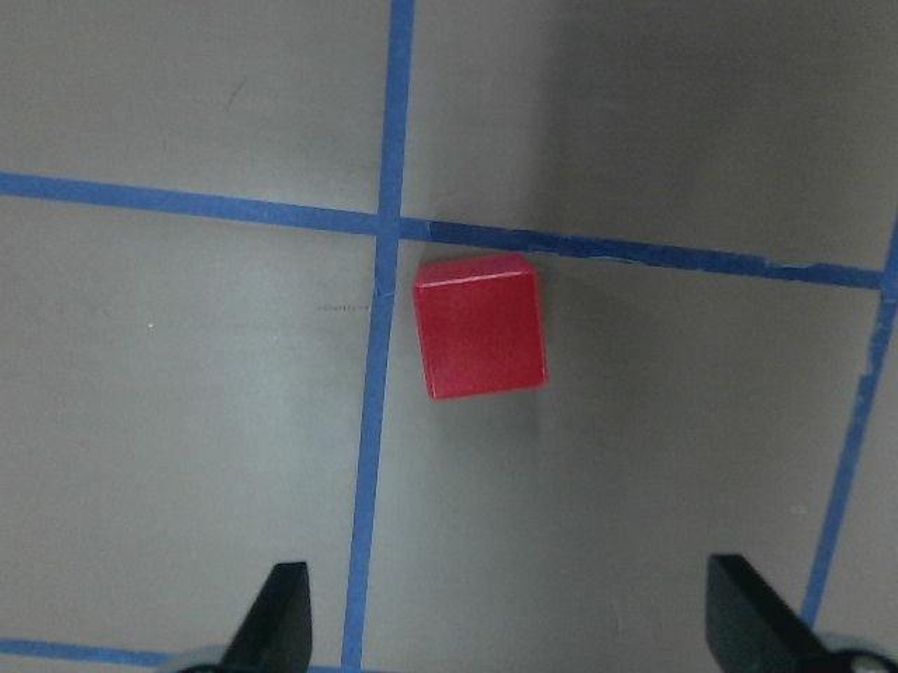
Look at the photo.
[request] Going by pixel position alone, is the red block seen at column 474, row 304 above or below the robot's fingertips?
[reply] above
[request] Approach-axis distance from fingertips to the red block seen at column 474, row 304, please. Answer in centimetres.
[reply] 10.3 cm
